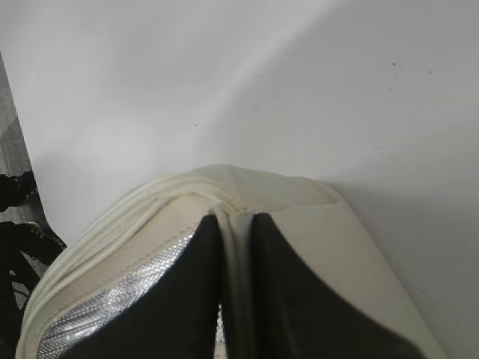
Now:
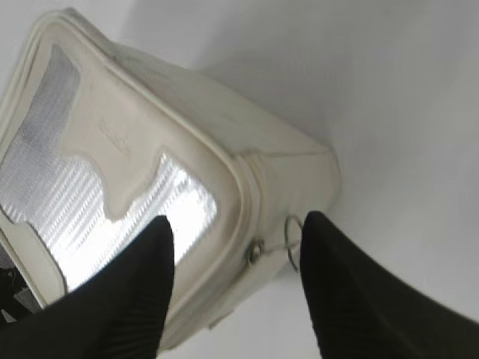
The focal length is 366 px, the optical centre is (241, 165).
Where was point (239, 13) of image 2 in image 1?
[462, 172]
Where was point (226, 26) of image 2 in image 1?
[429, 177]
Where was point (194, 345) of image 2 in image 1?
out of view
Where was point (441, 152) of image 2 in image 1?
out of view
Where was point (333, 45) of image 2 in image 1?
out of view
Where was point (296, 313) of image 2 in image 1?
out of view
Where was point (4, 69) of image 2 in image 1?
[95, 27]
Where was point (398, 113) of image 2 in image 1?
out of view
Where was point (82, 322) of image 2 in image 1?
on the gripper
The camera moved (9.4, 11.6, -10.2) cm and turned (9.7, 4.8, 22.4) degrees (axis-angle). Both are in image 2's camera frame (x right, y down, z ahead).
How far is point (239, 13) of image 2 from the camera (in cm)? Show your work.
Match in image 1: (462, 172)
Lens distortion: small
With the camera's turn undone = (462, 172) rotated by (-9.7, -4.8, -22.4) degrees = (421, 156)
Shift in x = 421 - 239 = 182 px
Pixels from centre = 421 - 241 = 180 px
Depth = (focal length * move right - pixels from centre * move ahead) / shift = (366 * 9.4 - 180 * (-10.2)) / 182 = (3440.4 - (-1836)) / 182 = 5276.4 / 182 = 29.0 cm
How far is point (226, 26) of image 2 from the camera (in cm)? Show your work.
Match in image 1: (429, 177)
Lens distortion: small
With the camera's turn undone = (429, 177) rotated by (-9.7, -4.8, -22.4) degrees = (395, 172)
Shift in x = 395 - 226 = 169 px
Pixels from centre = 395 - 241 = 154 px
Depth = (focal length * move right - pixels from centre * move ahead) / shift = (366 * 9.4 - 154 * (-10.2)) / 169 = (3440.4 - (-1570.8)) / 169 = 5011.2 / 169 = 29.7 cm
